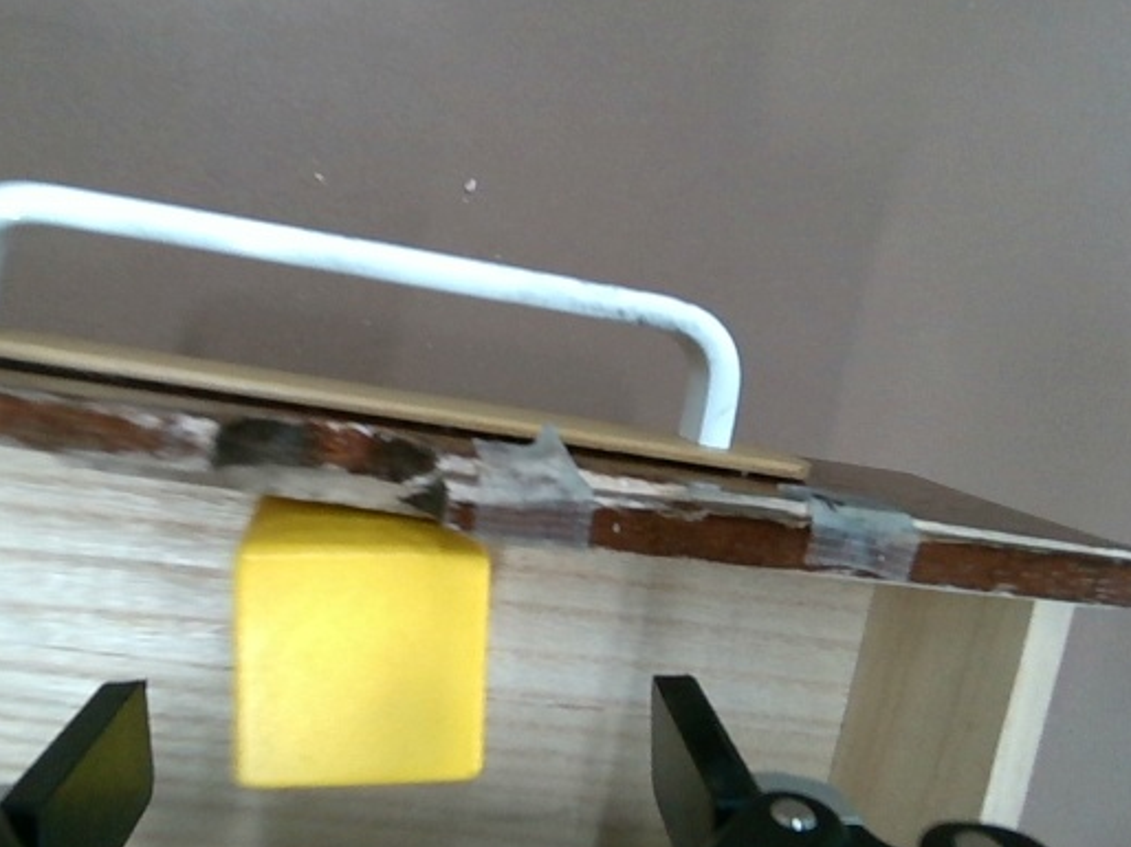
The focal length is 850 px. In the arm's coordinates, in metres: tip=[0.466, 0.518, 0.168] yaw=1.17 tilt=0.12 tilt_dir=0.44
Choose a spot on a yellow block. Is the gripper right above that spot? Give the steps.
Yellow block: at (359, 641)
Going straight down, the gripper lands at: (402, 693)
Offset right in the image ≈ -0.007 m
Offset up in the image ≈ 0.014 m
Image right, in the arm's axes = (cos(yaw), sin(yaw)) = (cos(1.17), sin(1.17)) = (0.390, 0.921)
Image up, in the arm's axes = (-sin(yaw), cos(yaw)) = (-0.921, 0.390)
Move = offset right × image right + offset up × image up = -0.007 × (0.390, 0.921) + 0.014 × (-0.921, 0.390) = (-0.016, -0.001) m
New position = tip + move = (0.466, 0.518) + (-0.016, -0.001) = (0.450, 0.517) m
Distance to move = √((-0.016)² + (-0.001)²) = 0.016 m
Lined up (within 0.02 m)? 0.016 < 0.02, so yes
